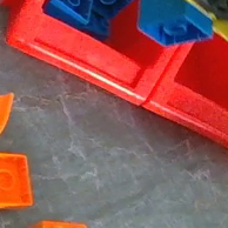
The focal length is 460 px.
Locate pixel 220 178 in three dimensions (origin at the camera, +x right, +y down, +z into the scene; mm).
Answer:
(96, 59, 441)

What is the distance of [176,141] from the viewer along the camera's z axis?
1.376 ft

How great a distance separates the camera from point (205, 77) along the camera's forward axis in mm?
481

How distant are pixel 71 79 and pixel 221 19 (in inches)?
6.25

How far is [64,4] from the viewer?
1.044ft

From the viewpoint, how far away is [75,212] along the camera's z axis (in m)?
0.307

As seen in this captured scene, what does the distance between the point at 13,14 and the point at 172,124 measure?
0.582ft

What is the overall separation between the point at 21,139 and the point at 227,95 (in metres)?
0.227

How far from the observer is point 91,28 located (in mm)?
366

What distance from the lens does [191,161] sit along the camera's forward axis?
420 millimetres

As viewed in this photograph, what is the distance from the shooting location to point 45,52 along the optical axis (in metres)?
0.308

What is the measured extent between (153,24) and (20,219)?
5.46 inches

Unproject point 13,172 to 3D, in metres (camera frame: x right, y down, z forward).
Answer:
(-0.061, 0.035, 0.275)

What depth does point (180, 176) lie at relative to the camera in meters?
0.401

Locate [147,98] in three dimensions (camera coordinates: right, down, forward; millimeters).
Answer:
(25, -12, 362)

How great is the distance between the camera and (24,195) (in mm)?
271
